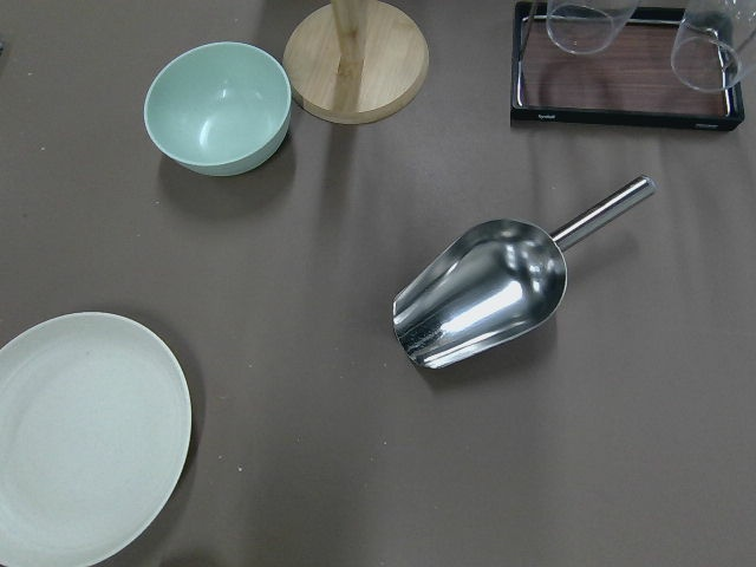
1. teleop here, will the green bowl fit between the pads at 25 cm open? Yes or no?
Yes
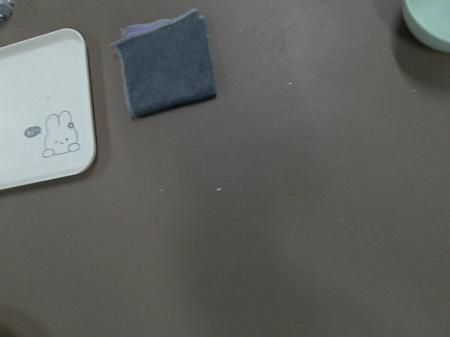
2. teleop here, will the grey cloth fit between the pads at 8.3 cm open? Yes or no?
No
